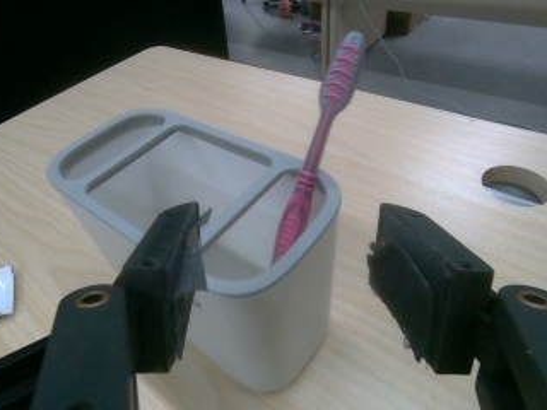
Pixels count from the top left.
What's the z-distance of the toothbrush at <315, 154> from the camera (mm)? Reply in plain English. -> It's 168 mm away.
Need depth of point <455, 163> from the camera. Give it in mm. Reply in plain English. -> That's 338 mm.
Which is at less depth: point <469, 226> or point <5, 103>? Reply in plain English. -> Point <469, 226>, by the look of it.
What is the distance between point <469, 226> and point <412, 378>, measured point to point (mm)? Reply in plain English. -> Looks like 130 mm.
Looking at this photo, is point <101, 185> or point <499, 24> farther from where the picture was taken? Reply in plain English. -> Point <499, 24>, by depth.
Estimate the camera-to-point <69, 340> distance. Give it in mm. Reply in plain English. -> 54 mm or so.
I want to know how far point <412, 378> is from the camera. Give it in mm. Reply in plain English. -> I'd say 212 mm.
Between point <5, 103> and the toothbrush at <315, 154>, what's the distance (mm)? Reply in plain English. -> 933 mm
